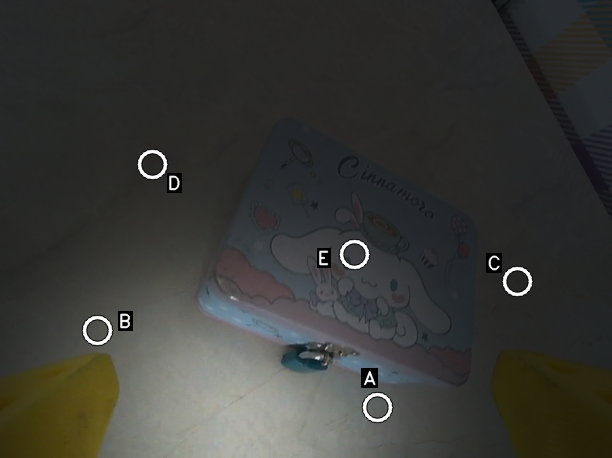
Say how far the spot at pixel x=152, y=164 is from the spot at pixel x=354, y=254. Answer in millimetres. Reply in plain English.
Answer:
Around 164 mm, point to point.
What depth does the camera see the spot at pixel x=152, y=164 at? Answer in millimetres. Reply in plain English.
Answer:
The camera is 280 mm from the spot at pixel x=152, y=164.
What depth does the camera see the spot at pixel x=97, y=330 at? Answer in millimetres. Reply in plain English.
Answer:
I'd estimate 227 mm.
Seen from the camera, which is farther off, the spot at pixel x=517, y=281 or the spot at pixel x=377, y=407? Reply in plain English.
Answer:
The spot at pixel x=517, y=281, I'd say.
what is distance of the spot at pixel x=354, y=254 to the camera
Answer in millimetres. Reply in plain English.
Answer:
It's 232 mm away.
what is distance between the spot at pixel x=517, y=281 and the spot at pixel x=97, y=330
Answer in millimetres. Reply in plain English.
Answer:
I'd say 394 mm.
